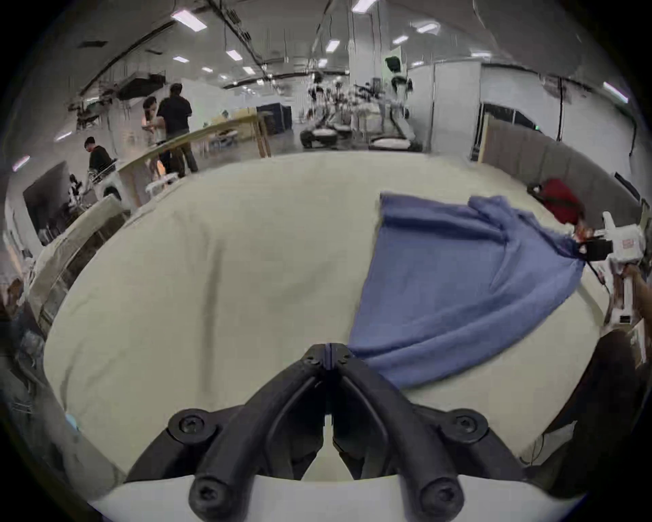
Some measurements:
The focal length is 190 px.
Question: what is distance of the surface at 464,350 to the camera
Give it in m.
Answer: roughly 0.146 metres

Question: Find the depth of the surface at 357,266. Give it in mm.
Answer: roughly 250 millimetres

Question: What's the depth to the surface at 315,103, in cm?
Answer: roughly 275.1 centimetres

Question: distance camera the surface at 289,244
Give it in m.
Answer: roughly 0.293 metres

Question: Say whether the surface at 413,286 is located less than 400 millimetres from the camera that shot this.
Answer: yes

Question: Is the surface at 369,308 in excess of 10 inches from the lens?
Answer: no

